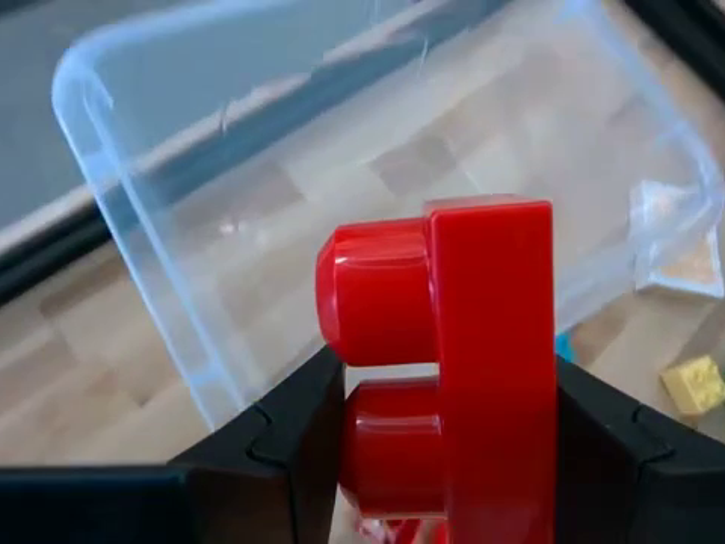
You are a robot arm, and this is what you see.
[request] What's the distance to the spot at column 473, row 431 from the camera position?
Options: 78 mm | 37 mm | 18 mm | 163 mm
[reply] 78 mm
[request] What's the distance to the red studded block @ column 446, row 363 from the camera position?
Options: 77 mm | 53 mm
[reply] 77 mm
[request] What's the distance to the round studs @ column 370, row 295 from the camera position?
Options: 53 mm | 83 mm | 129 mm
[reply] 83 mm
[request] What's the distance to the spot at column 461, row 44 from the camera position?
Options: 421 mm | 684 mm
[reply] 421 mm
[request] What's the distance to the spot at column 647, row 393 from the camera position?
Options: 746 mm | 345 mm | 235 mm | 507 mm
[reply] 345 mm
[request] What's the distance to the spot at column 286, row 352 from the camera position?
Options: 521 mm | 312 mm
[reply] 312 mm
